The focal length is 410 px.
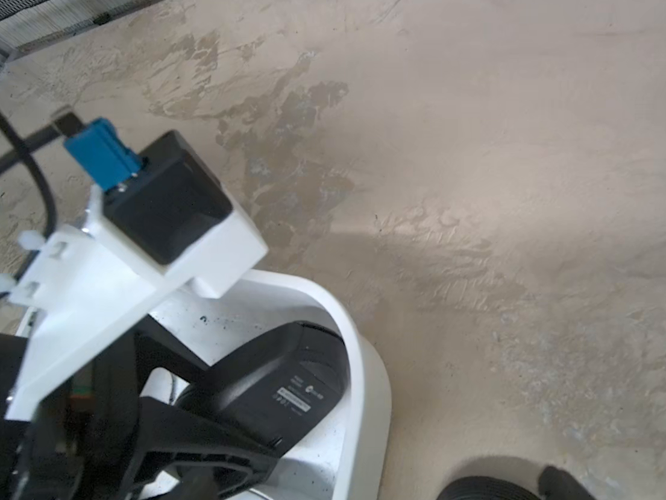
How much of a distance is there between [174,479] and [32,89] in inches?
24.35

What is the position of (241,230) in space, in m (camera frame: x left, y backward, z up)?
(0.030, -0.143, 0.006)

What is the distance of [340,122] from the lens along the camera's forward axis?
309 millimetres

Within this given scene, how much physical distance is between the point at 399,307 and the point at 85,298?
5.88 inches

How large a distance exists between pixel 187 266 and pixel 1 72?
775 millimetres

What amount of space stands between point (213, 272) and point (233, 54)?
1.085 ft

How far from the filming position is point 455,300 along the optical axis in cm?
21.7

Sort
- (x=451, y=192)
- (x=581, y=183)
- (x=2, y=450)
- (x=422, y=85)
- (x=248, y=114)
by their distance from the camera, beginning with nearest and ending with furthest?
(x=2, y=450) → (x=581, y=183) → (x=451, y=192) → (x=422, y=85) → (x=248, y=114)

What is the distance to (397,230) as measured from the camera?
25.1cm

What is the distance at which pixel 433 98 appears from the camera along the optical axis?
275 mm

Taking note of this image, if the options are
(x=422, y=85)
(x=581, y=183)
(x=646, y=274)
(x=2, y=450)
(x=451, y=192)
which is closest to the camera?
(x=2, y=450)

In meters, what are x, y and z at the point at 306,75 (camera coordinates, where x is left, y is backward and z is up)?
(0.020, -0.348, 0.135)

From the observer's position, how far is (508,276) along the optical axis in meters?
0.207

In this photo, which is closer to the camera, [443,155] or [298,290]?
[298,290]

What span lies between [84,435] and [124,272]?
0.173ft

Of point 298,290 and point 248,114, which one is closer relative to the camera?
point 298,290

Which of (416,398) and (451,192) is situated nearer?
(416,398)

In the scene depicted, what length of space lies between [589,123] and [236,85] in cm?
29.7

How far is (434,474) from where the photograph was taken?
19.1 centimetres

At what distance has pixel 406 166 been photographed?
265mm

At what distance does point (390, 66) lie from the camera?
12.01 inches

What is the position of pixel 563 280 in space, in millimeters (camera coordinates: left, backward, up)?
(-117, -193, -14)

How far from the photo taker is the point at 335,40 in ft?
1.140
